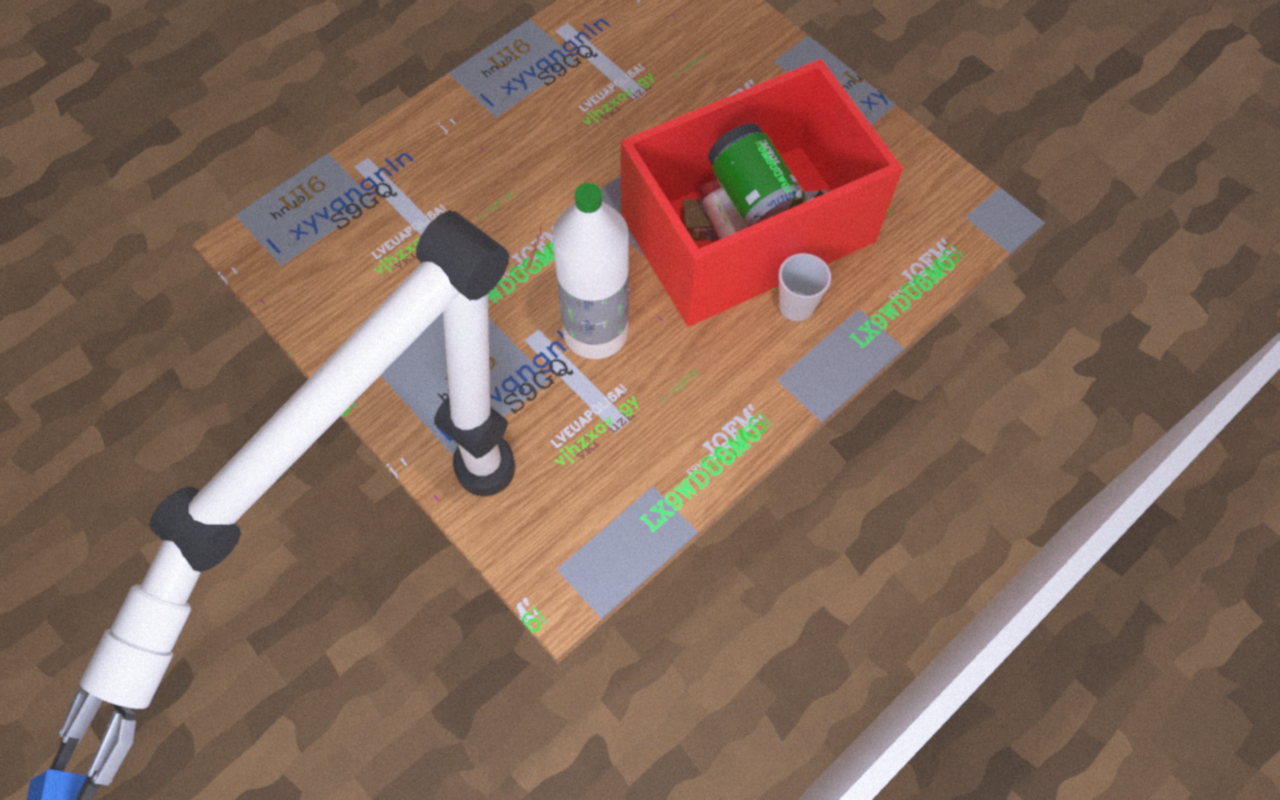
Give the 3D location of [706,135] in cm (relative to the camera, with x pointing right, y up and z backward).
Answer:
(8.9, 35.3, -147.5)

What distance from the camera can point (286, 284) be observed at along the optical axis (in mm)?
1515

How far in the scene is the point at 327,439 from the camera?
2.079 m

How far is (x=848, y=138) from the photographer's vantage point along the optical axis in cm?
147.3

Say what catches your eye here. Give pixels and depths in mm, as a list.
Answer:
- cup [803,282]: 1495 mm
- jar [754,174]: 1388 mm

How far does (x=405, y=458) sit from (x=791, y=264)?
0.561 metres

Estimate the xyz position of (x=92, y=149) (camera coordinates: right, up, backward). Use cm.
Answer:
(-116.5, 53.3, -235.4)

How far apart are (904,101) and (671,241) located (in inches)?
49.38

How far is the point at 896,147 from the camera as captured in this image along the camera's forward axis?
5.323 feet

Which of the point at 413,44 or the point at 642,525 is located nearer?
the point at 642,525

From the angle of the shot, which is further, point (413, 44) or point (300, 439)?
point (413, 44)

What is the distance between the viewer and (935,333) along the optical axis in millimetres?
2187

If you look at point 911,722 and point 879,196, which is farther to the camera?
point 879,196

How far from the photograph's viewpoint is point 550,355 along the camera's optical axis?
1.473 metres

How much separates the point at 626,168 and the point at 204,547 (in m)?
0.708

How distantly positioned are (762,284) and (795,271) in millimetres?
48

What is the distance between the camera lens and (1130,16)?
2.540m

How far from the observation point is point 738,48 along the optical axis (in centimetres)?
169.9
